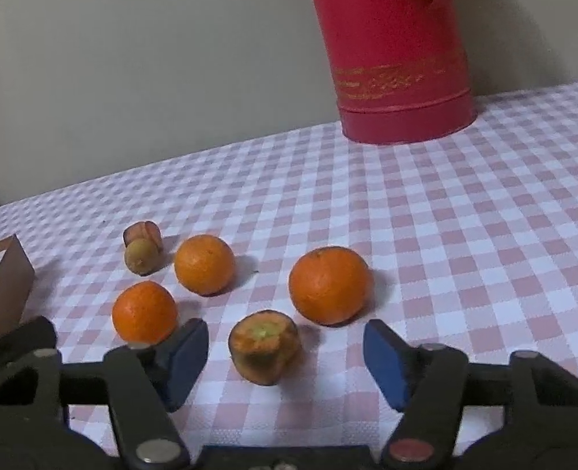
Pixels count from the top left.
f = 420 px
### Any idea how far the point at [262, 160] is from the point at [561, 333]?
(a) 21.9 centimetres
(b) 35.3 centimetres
b

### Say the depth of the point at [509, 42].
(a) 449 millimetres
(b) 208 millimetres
a

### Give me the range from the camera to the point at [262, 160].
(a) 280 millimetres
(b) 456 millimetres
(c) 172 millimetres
b

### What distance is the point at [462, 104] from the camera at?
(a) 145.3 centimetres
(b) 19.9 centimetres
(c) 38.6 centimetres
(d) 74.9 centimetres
c

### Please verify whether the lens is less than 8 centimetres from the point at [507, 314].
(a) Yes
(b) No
b

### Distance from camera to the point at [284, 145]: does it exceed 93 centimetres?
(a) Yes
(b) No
b

